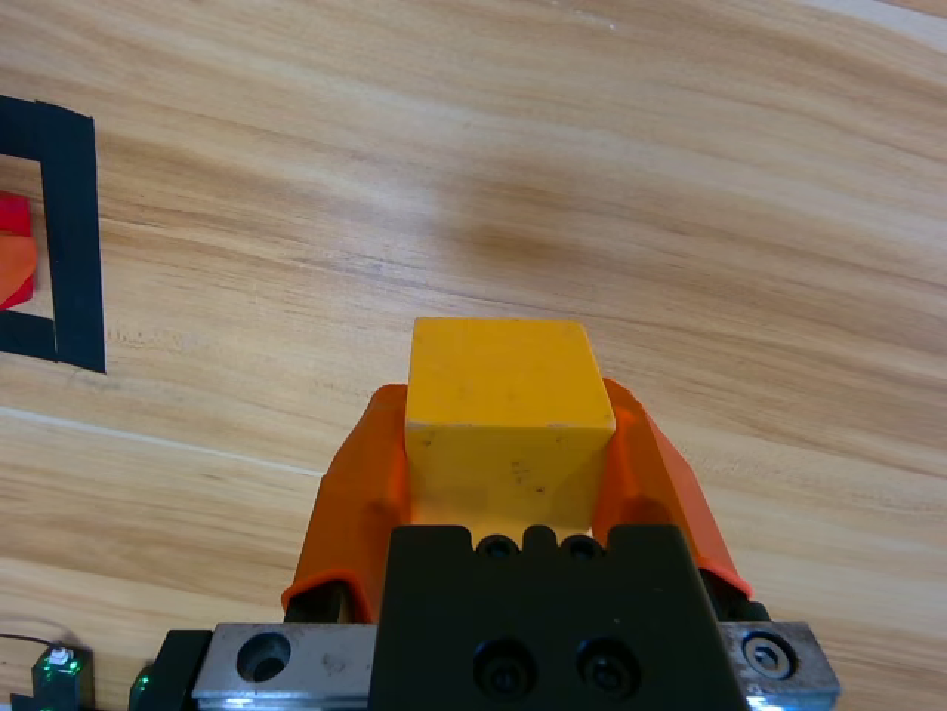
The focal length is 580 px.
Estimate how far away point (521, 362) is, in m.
0.126
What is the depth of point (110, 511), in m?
0.276
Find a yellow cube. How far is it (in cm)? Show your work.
Pixel: (511, 421)
Edge pixels: (406, 430), (613, 430)
Size in pixels = 613 − 406 = 207 px
Actual size ≈ 4.0 cm
Distance = focal length × actual size ÷ size in pixels = 580 × 4.0 ÷ 207 = 11.2 cm
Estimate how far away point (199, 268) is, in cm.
22.3
